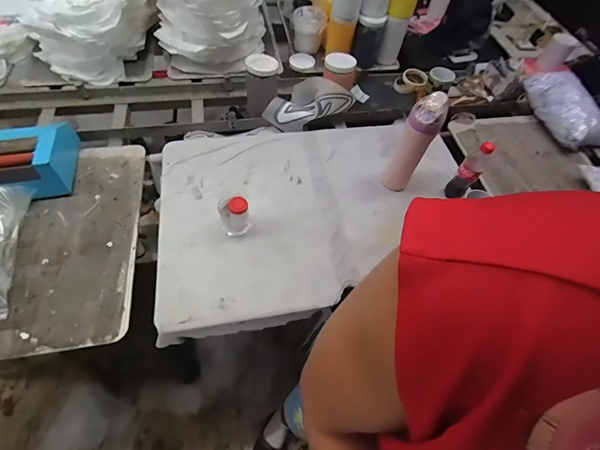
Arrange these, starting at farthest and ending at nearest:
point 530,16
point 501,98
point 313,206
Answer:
point 530,16
point 501,98
point 313,206

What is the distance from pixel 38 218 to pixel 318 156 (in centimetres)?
73.3

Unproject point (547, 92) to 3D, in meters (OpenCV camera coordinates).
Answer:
(0.809, -0.435, 1.075)

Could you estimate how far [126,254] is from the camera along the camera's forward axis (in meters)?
0.769

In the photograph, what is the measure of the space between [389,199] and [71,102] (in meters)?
1.027

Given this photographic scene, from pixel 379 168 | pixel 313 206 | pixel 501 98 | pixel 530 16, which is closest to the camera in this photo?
pixel 313 206

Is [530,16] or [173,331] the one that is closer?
[173,331]

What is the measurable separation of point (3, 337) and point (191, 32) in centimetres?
94.4

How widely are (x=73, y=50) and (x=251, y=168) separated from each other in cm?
66.8

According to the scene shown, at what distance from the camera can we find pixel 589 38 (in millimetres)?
1640

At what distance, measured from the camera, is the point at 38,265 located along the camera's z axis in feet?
2.424

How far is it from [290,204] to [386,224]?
0.255 m

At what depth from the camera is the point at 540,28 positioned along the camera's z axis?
141.0 centimetres

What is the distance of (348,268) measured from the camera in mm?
782

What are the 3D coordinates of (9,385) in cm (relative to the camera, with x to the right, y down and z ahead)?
(-111.5, 61.5, 126.4)

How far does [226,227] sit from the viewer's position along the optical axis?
2.607 ft

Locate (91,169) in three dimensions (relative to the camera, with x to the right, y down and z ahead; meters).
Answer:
(-0.562, -0.149, 0.885)

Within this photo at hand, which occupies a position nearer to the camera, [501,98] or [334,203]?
[334,203]

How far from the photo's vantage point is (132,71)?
115.7 centimetres

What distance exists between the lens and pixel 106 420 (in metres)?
1.256

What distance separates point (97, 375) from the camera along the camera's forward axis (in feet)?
3.950

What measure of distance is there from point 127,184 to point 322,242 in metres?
0.537
